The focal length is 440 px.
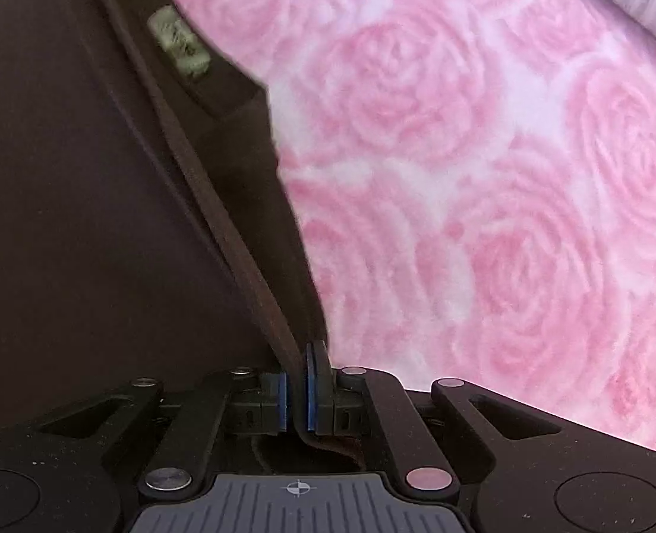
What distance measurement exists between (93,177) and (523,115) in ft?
0.767

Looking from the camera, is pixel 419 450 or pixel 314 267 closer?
pixel 419 450

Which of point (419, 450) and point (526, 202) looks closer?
point (419, 450)

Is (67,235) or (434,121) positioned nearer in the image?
(67,235)

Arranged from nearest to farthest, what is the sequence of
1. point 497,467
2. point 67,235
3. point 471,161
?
point 497,467
point 67,235
point 471,161

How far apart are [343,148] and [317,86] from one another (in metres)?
0.041

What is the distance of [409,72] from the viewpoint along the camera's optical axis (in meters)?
0.235

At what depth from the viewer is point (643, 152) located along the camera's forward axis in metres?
0.243

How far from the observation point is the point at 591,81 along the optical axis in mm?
251

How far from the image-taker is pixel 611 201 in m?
0.230

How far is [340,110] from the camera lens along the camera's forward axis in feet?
0.730

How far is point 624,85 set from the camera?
25.5 centimetres

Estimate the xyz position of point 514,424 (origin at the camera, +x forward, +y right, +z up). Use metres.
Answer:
(0.077, 0.036, -0.031)

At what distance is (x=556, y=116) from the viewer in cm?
24.0

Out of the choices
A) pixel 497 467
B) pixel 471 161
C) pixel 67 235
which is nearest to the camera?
pixel 497 467

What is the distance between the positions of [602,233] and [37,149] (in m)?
0.303

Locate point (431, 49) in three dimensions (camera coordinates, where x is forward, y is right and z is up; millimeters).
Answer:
(241, 65, 130)

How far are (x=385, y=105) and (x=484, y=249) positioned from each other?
0.300 ft

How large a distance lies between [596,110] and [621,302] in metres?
0.128

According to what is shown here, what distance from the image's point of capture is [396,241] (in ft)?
0.680

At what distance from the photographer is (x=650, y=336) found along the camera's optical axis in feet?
0.692

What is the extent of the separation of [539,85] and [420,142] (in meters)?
0.103

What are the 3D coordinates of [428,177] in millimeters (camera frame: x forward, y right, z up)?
(218, 51, 44)
